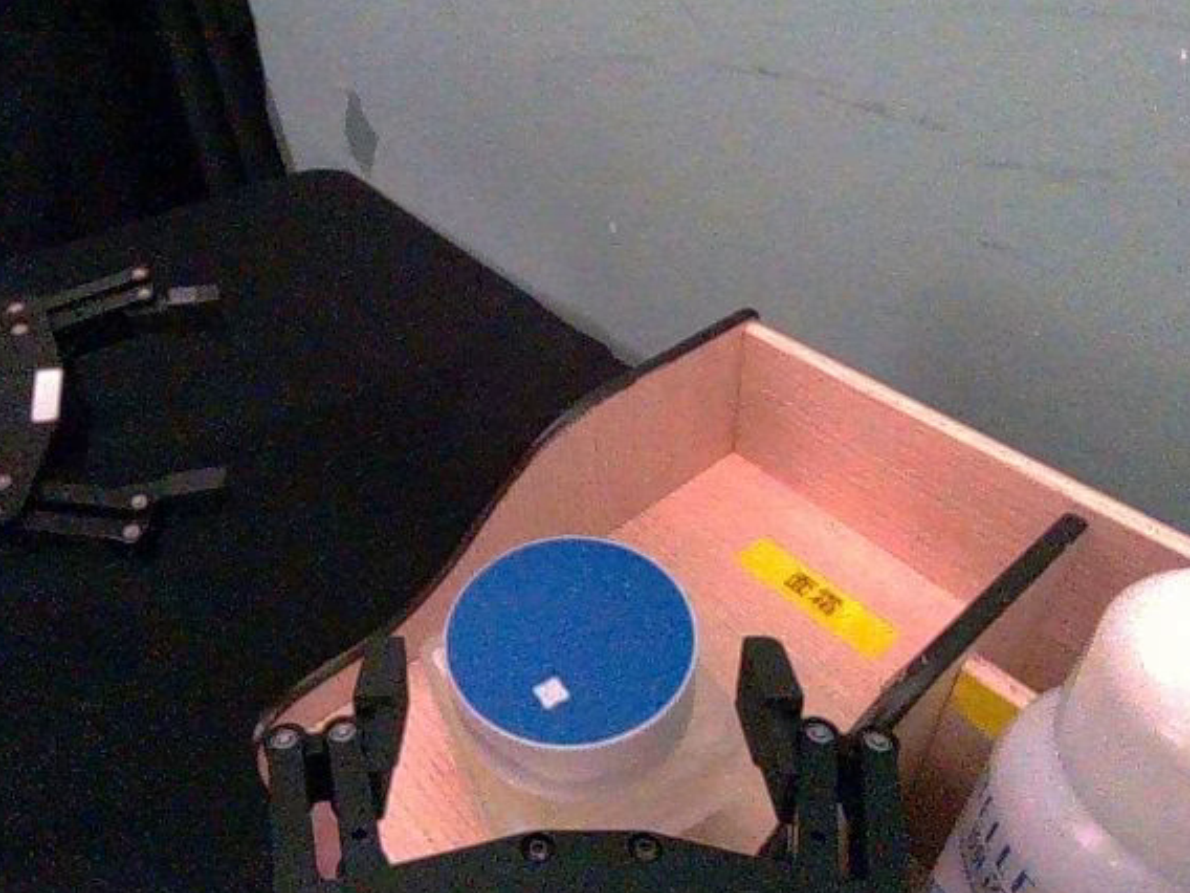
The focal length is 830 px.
Query: Find the depth of the rounded cap at pixel (1134, 715). Give it in cm.
Result: 10.0cm.
Query: Estimate the blue lid at pixel (570, 636)'s real width, not how big it looks in the image. Give it in cm.
Result: 4.5cm.
Query: Need depth of the blue lid at pixel (570, 636) from the camera. Give it in cm.
Result: 15.4cm.
